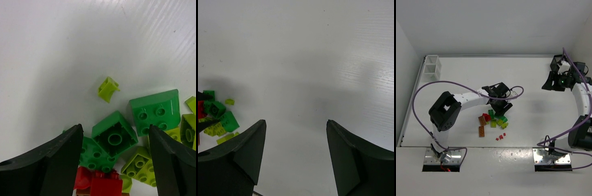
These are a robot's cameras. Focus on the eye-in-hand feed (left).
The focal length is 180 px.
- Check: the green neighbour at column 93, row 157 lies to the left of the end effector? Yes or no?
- yes
